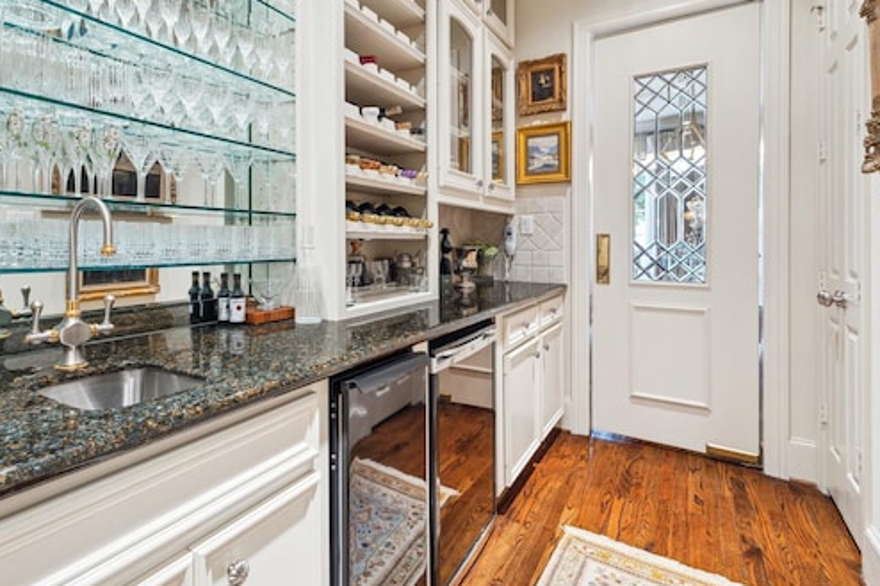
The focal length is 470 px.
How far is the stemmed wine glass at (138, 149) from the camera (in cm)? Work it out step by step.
Opposite edges: (127, 125), (127, 197)
True size ≈ 19.3 cm
Size in pixels = 197 - 125 = 72 px
Distance = focal length · true size / size in pixels = 470 · 19.3 / 72 = 126.0 cm
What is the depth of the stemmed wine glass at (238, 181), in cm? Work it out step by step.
Opposite edges: (238, 157), (238, 211)
True size ≈ 17.4 cm
Size in pixels = 211 - 157 = 54 px
Distance = focal length · true size / size in pixels = 470 · 17.4 / 54 = 151.4 cm
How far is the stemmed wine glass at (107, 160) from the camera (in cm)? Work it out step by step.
Opposite edges: (109, 123), (99, 195)
True size ≈ 18.4 cm
Size in pixels = √((109 - 99)² + (195 - 123)²) = 73 px
Distance = focal length · true size / size in pixels = 470 · 18.4 / 73 = 118.5 cm
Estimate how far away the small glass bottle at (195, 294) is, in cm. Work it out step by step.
Opposite edges: (193, 270), (196, 323)
True size ≈ 16.5 cm
Size in pixels = √((196 - 193)² + (323 - 270)²) = 53 px
Distance = focal length · true size / size in pixels = 470 · 16.5 / 53 = 146.3 cm
